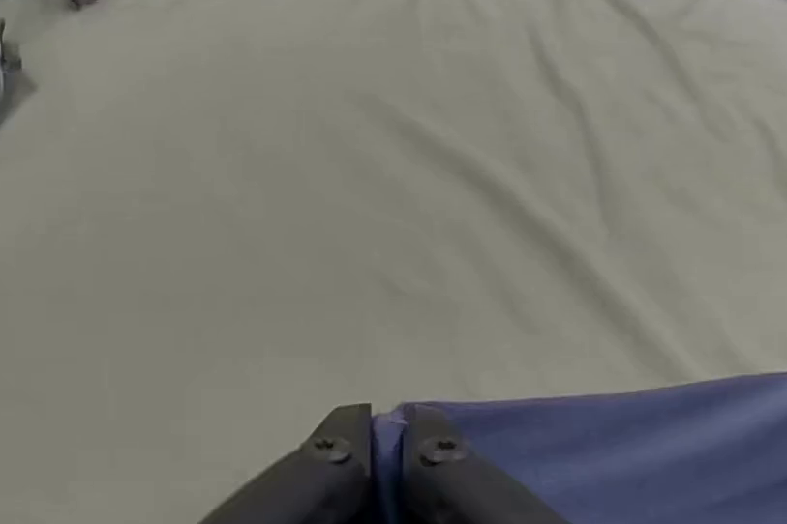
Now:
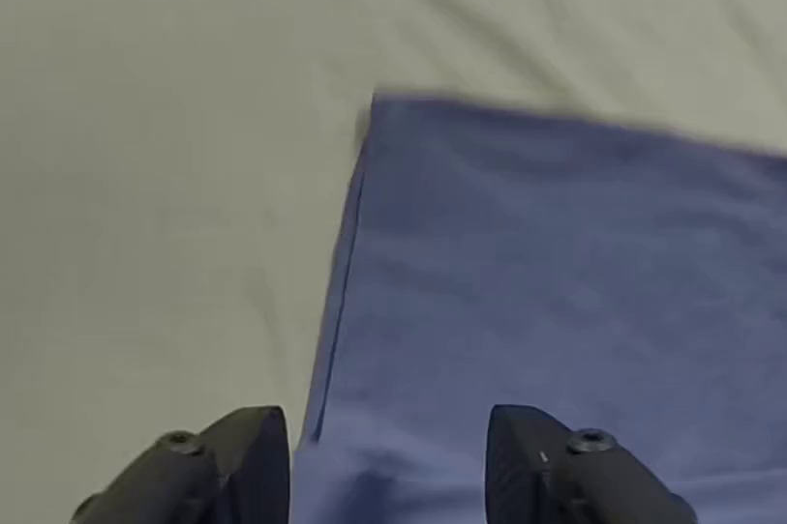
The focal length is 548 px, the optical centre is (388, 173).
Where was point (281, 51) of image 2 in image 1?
[332, 266]
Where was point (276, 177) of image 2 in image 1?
hidden
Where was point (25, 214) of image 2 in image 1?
[89, 458]
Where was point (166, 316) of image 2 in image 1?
out of view
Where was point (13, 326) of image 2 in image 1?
out of view
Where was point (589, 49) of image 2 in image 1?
[639, 242]
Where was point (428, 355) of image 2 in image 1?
out of view
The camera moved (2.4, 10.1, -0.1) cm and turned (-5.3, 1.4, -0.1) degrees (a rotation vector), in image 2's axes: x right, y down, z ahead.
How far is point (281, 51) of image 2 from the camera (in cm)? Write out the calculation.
Match in image 1: (332, 266)
Lens distortion: small
Without the rotation = (332, 266) rotated by (5.3, -1.4, 0.1) degrees = (319, 215)
Disparity in y = 215 - 51 = 164 px
Pixels from centre = 215 - 173 = 42 px
Depth = (focal length * move down - pixels from centre * move ahead) / disparity = (548 * 10.1 - 42 * (-0.1)) / 164 = (5534.8 - (-4.2)) / 164 = 5539 / 164 = 33.8 cm
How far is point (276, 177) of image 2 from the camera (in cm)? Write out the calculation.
Match in image 1: hidden, so can't triangulate
Depth by eye ≈ 26.0 cm
